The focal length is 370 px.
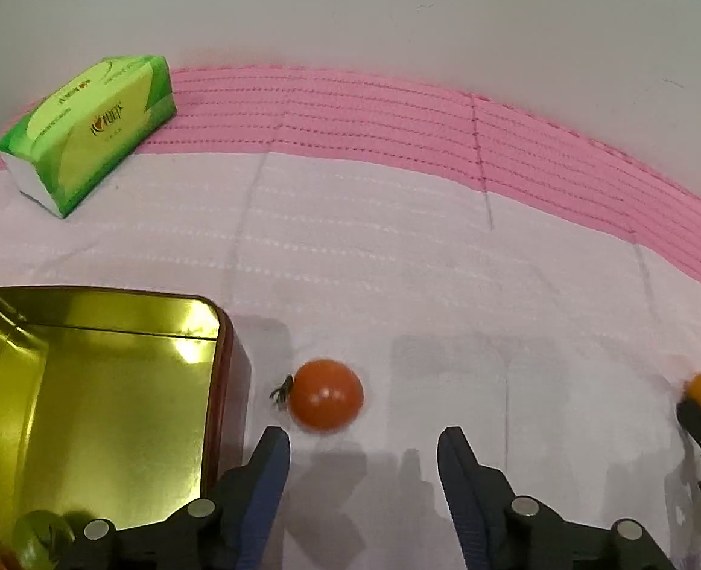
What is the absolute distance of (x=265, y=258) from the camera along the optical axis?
0.660 ft

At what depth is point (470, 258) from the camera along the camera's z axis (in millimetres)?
213

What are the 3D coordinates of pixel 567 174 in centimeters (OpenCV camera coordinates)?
(18.7, -10.4, 27.7)

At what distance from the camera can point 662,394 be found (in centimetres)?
17.6

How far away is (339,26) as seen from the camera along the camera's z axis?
0.29m

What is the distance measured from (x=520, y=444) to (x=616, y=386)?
0.08 m

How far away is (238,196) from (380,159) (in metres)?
0.10

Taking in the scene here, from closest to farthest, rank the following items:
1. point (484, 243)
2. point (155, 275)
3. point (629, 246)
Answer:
point (155, 275) < point (484, 243) < point (629, 246)

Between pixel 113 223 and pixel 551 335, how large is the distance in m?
0.28

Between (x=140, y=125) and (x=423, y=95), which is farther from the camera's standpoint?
(x=423, y=95)

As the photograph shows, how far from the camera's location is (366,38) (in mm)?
295

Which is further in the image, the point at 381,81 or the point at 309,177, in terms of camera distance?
the point at 381,81

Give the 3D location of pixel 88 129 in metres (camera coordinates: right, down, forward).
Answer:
(-0.183, -0.118, 0.198)

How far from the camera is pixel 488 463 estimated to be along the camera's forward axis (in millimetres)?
152

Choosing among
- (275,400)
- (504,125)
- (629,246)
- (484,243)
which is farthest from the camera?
(504,125)

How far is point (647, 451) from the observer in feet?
0.51

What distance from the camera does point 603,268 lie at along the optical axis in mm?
224

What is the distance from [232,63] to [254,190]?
0.21 m

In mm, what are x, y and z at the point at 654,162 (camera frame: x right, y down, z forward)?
(349, -162, 310)

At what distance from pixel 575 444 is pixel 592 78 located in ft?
1.09

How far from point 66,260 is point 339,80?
270mm

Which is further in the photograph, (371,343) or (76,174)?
(76,174)

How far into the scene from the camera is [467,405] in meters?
0.17
